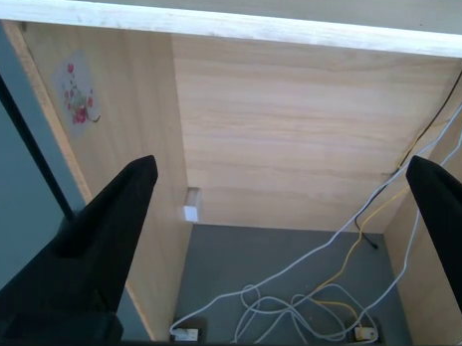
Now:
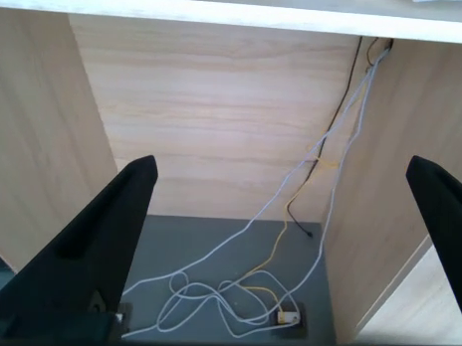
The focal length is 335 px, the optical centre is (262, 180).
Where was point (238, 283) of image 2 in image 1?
[310, 297]
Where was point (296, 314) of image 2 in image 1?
[373, 330]
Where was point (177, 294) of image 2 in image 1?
[251, 309]
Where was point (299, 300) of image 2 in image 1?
[374, 315]
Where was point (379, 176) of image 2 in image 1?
out of view
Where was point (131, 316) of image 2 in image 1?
[207, 331]
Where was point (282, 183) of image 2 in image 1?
[353, 195]
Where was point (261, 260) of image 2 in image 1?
[332, 274]
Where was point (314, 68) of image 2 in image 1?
[415, 81]
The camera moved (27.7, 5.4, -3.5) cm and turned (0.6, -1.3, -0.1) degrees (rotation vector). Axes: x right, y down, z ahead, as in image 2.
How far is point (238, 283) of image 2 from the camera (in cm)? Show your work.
In image 1: (310, 297)
Lens distortion: small
With the camera's turn undone = (310, 297) rotated by (-0.6, 1.3, 0.1) degrees = (318, 301)
Shift in x = 318 - 238 = 80 px
Pixels from centre = 318 - 262 = 56 px
Depth = (focal length * move right - pixels from centre * move ahead) / shift = (335 * 27.7 - 56 * (-3.5)) / 80 = (9279.5 - (-196)) / 80 = 9475.5 / 80 = 118.4 cm
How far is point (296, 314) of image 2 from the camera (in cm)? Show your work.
In image 1: (373, 330)
Lens distortion: small
With the camera's turn undone = (373, 330) rotated by (-0.6, 1.3, 0.1) degrees = (382, 336)
Shift in x = 382 - 296 = 86 px
Pixels from centre = 382 - 262 = 120 px
Depth = (focal length * move right - pixels from centre * move ahead) / shift = (335 * 27.7 - 120 * (-3.5)) / 86 = (9279.5 - (-420)) / 86 = 9699.5 / 86 = 112.8 cm
